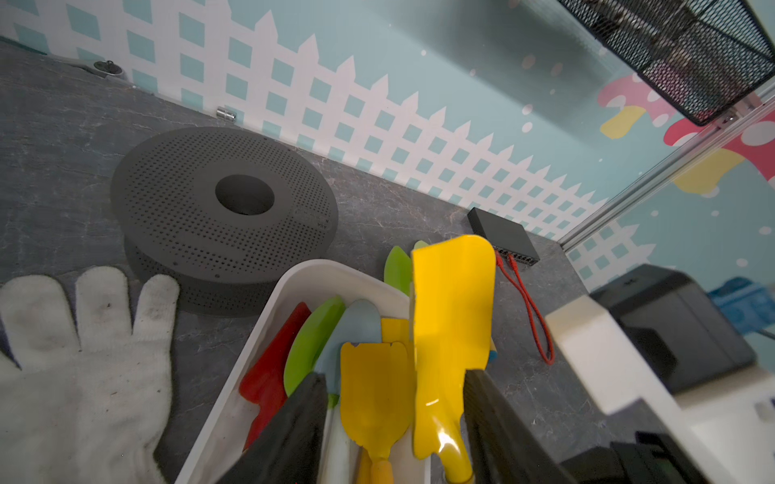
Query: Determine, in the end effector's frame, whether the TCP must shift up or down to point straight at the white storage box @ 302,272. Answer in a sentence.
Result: To aim directly at the white storage box @ 302,272, the end effector must shift, in its own frame, down.
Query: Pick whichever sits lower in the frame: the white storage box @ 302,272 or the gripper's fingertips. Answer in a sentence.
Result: The gripper's fingertips are lower in the frame.
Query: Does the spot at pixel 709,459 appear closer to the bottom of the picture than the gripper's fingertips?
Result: Yes.
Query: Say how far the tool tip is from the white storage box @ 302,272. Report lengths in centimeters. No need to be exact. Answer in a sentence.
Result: The gap from the gripper tips to the white storage box @ 302,272 is around 18cm.
